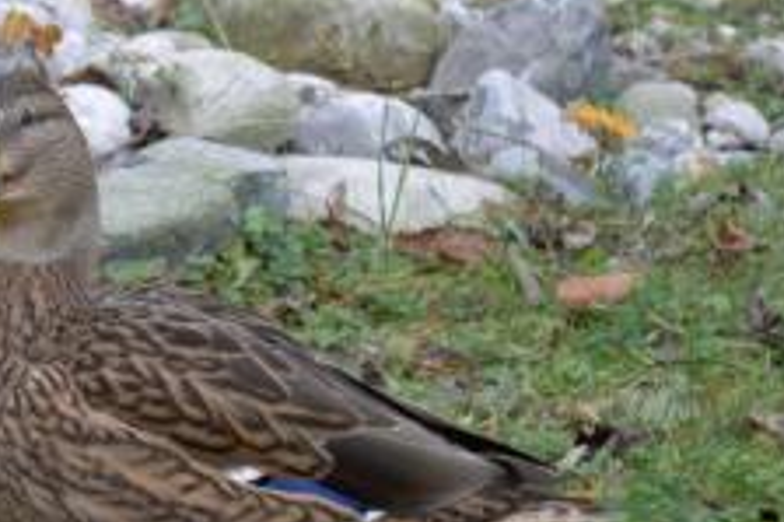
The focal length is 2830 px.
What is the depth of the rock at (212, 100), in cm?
656.6
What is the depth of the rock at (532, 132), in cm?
660.9
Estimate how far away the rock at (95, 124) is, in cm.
656.6
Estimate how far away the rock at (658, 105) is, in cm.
703.5
